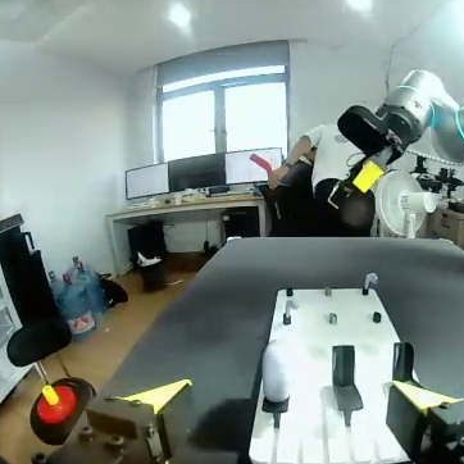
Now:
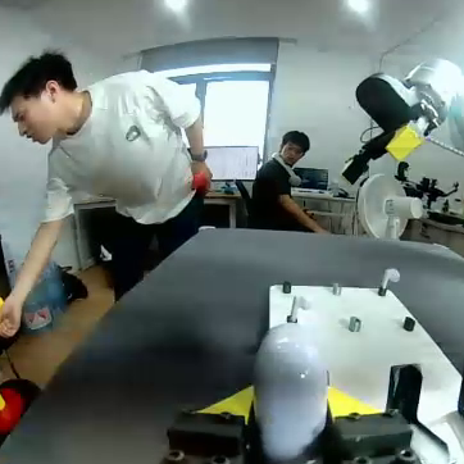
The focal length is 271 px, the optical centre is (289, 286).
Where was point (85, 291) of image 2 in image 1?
[125, 296]
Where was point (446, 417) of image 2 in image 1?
[383, 385]
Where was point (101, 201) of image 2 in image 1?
[133, 211]
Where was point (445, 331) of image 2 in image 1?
[415, 321]
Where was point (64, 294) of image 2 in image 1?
[105, 299]
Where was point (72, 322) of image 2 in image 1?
[113, 324]
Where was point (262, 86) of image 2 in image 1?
[278, 88]
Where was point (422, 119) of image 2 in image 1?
[386, 150]
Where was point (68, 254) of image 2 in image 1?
[106, 262]
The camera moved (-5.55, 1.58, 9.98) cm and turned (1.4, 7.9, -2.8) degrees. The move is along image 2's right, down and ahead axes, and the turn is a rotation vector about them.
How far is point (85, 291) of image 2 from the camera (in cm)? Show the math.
Same point in image 1: (125, 296)
Lens distortion: too large to triangulate
Depth by eye ≈ 169.6 cm
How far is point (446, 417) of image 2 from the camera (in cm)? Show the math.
Same point in image 1: (383, 385)
Lens distortion: too large to triangulate
Depth by eye ≈ 14.5 cm
